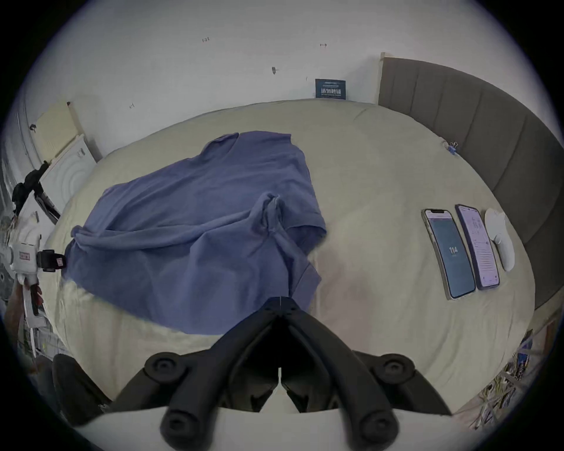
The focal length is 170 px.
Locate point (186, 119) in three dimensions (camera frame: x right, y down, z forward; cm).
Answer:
(-60.2, -67.2, 79.4)

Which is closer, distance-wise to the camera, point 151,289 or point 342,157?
point 151,289

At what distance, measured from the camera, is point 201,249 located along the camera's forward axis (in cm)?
16.6

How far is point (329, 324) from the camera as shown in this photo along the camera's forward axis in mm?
138

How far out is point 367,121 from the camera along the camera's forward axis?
422 millimetres

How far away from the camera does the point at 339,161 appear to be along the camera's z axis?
0.286 meters

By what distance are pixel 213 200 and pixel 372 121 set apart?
0.530 meters

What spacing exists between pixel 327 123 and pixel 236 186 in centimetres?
36.4

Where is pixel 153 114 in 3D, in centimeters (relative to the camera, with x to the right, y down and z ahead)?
(-85.0, -73.9, 71.7)

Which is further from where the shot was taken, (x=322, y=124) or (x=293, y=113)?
(x=293, y=113)

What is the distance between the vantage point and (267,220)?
0.601 feet

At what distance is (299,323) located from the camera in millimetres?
76

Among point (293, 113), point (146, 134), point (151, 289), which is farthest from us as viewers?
point (146, 134)

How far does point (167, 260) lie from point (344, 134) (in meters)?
0.451

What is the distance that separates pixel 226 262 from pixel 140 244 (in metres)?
0.143

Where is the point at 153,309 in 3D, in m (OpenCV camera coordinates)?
(-0.156, 0.101, 0.146)

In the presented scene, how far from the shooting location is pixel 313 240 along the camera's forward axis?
19.0 centimetres

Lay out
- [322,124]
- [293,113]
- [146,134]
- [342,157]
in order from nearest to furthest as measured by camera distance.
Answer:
[342,157]
[322,124]
[293,113]
[146,134]

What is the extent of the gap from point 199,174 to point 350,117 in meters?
0.503

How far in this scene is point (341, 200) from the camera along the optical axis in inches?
8.93

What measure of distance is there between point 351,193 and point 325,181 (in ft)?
0.149

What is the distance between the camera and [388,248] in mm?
176

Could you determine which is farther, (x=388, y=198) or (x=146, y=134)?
(x=146, y=134)
